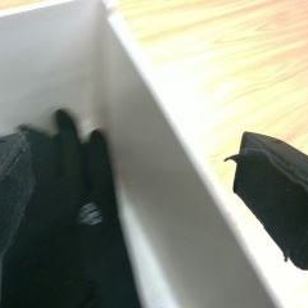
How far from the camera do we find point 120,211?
0.247 meters

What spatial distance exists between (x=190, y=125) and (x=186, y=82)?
5.9 centimetres

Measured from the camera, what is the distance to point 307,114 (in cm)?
37.0

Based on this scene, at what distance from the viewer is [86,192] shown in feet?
0.789

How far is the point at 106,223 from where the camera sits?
0.236 metres

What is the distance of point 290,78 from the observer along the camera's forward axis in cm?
38.9

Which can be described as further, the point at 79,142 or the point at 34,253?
the point at 79,142

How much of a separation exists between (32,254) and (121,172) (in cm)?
10.2

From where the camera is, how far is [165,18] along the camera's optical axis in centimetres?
38.1

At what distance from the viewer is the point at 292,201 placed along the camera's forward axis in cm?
8.1

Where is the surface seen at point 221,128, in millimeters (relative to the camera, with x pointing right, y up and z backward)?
(75, 29, -330)

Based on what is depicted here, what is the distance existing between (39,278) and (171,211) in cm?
11.4

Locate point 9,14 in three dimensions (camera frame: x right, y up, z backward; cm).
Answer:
(-7.7, 7.4, -13.9)

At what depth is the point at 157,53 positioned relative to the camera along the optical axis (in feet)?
1.154

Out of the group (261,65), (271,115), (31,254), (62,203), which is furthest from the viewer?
(261,65)

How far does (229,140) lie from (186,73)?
9.7 centimetres

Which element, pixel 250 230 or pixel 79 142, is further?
pixel 250 230
